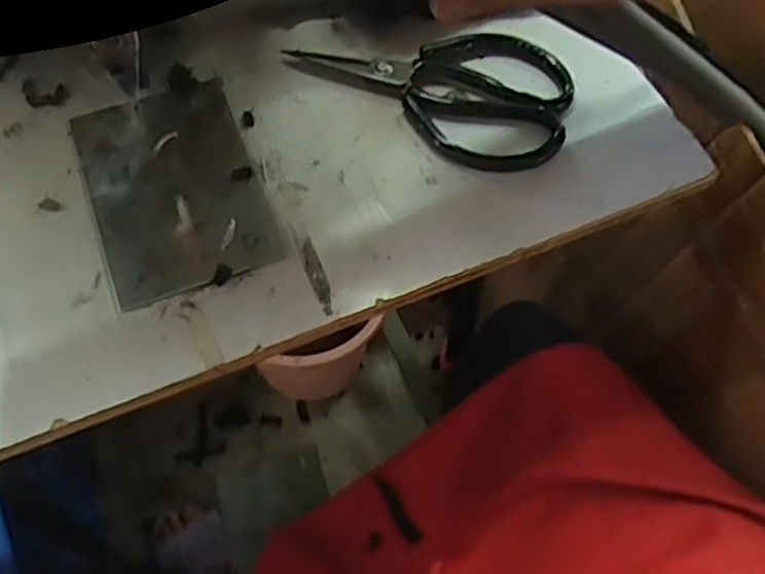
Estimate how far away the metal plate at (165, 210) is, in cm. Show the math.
Edges: (149, 94), (207, 285)
Physical size across the line of sight ≈ 11.5 cm
Size in pixels = sqrt((207 - 149)^2 + (285 - 94)^2) = 200 px
Focal length ≈ 690 px
Depth = focal length * physical size / size in pixels = 690 * 11.5 / 200 = 39.7 cm
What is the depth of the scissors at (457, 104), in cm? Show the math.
Edges: (281, 53), (552, 53)
Physical size across the line of sight ≈ 17.1 cm
Size in pixels = 552 - 281 = 271 px
Depth = focal length * physical size / size in pixels = 690 * 17.1 / 271 = 43.5 cm
